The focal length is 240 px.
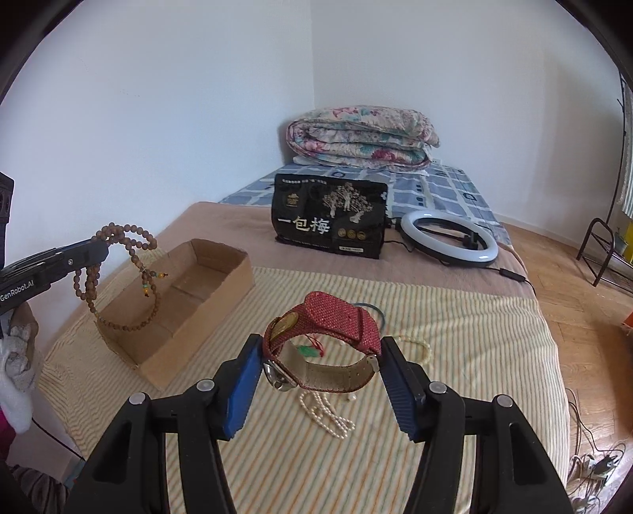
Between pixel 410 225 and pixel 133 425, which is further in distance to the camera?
pixel 410 225

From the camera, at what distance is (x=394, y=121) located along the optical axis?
896 mm

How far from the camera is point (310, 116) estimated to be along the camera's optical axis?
3.283 feet

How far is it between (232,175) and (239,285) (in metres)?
0.693

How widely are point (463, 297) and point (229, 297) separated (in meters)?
0.391

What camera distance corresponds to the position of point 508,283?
397mm

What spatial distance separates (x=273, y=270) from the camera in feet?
1.477

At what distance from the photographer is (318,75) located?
1.223 metres

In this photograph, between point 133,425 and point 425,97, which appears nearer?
point 133,425

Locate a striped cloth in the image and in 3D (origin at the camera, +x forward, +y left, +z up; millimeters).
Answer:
(475, 356), at (279, -223, -115)

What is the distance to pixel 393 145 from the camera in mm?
995

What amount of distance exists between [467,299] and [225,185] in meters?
0.888

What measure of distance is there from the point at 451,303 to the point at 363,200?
9.63 inches

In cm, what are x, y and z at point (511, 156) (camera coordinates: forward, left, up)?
(107.9, -127.9, 78.6)

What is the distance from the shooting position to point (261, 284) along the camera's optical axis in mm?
425

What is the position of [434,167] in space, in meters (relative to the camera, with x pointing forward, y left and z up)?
(1.252, -0.708, 0.657)

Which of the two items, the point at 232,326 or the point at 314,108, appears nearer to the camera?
the point at 232,326

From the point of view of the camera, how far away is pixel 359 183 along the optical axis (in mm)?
424
